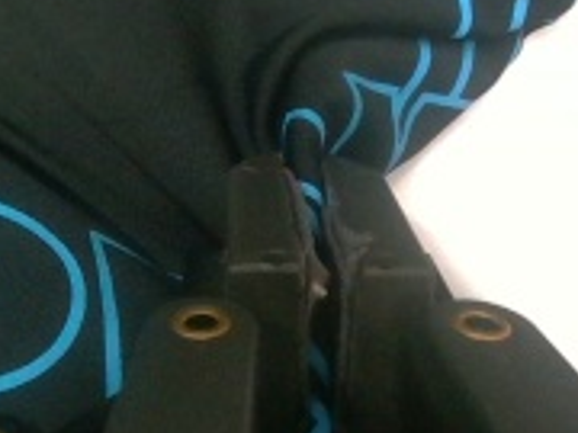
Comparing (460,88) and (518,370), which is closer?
(518,370)

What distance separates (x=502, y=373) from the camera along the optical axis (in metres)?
0.064

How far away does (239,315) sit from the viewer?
0.071 meters

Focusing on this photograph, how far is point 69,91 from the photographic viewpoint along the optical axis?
4.17 inches

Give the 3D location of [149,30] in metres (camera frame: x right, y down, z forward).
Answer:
(-0.023, -0.031, 0.112)

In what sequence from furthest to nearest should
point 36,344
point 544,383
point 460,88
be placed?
point 460,88
point 36,344
point 544,383

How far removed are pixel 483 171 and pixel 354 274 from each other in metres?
0.045

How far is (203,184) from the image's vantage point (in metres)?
0.101

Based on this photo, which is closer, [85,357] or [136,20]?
[85,357]

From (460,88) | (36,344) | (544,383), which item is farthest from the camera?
(460,88)

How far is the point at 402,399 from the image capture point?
0.248 feet

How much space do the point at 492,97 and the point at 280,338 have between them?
0.063 meters

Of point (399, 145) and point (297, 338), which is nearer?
point (297, 338)

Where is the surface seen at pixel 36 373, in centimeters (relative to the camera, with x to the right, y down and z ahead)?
(-3.2, 2.0, 8.8)

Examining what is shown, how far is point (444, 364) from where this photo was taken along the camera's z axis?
6.6cm

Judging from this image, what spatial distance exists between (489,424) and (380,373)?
20 millimetres

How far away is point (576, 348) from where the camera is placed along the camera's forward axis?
119 mm

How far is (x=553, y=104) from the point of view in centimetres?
12.5

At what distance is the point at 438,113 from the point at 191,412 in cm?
6.9

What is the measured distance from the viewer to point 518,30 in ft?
0.385

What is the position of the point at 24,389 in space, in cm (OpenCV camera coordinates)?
(-3.4, 2.2, 8.7)

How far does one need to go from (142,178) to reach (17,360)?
0.031 m
